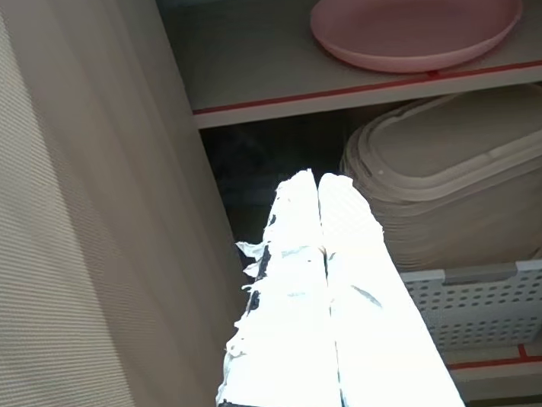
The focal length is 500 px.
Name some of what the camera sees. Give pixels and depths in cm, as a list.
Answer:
- dish [417,16]: 50.7 cm
- white perforated basket [495,299]: 58.5 cm

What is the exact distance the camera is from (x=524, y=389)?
640mm

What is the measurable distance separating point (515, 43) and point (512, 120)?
0.087 meters

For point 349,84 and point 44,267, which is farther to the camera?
point 349,84

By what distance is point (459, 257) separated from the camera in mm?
562

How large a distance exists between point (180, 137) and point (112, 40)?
11.6cm

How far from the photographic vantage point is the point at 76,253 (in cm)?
23.3

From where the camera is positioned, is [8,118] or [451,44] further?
[451,44]

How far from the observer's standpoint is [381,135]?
54.2 cm

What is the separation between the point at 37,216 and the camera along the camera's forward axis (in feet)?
0.679

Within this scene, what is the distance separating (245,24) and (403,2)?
175 millimetres

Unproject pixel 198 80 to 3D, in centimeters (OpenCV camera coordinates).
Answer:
(-7.1, -12.1, 49.4)

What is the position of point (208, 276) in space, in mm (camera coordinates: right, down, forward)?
(-54, 63, 428)

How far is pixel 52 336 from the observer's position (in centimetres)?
20.9

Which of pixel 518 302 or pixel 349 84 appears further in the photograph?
pixel 518 302

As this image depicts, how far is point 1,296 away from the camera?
18.3cm

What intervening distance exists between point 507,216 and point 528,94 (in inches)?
5.24

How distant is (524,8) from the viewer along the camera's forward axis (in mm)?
493
